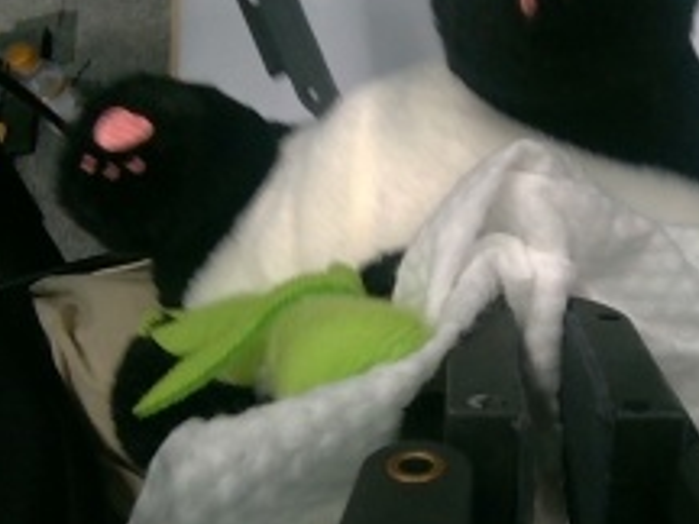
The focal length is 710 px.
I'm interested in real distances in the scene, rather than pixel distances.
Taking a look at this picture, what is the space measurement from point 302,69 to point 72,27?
145.8 cm

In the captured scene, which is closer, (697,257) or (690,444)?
(690,444)

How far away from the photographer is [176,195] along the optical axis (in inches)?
6.79

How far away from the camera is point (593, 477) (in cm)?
7.4

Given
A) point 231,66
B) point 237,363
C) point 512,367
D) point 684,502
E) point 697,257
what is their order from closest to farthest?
point 684,502, point 512,367, point 697,257, point 237,363, point 231,66

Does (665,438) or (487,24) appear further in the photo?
(487,24)

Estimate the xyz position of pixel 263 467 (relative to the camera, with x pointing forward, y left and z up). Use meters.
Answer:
(0.095, 0.011, -0.027)

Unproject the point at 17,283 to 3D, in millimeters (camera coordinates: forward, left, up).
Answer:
(473, 203, -14)

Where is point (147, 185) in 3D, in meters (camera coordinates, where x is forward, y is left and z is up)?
(0.172, 0.045, 0.017)

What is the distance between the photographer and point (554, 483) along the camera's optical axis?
0.303 feet

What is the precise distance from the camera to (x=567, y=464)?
0.289 feet

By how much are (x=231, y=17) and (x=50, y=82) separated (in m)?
0.947

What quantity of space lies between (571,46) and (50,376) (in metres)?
0.314

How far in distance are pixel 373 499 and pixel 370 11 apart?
0.320 meters

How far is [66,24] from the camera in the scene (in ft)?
4.885

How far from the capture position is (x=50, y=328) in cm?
40.4

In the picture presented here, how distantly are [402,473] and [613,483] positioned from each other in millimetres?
22

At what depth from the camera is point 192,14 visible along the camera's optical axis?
0.371 m

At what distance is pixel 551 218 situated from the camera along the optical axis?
109 millimetres

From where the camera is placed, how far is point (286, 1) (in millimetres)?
173

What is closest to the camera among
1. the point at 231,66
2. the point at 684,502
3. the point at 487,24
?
the point at 684,502

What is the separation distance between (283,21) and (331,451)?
0.376 ft
